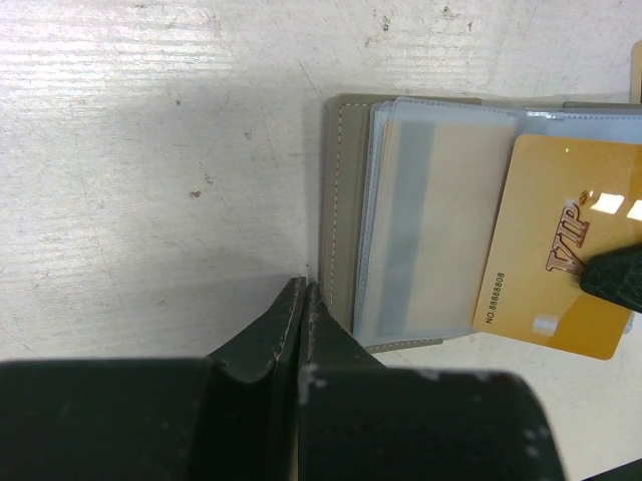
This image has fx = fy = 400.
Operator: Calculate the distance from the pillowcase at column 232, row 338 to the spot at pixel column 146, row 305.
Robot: I can't tell, because I don't see any pillowcase.
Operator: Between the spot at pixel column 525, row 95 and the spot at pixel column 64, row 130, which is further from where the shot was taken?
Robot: The spot at pixel column 525, row 95 is the farther one.
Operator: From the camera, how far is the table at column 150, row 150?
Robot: 121 millimetres.
